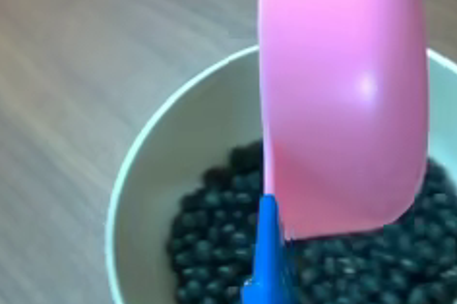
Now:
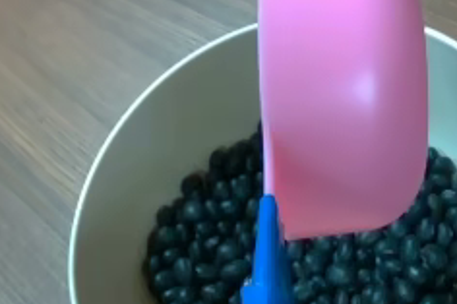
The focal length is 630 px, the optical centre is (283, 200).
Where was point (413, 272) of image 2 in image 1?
[406, 262]
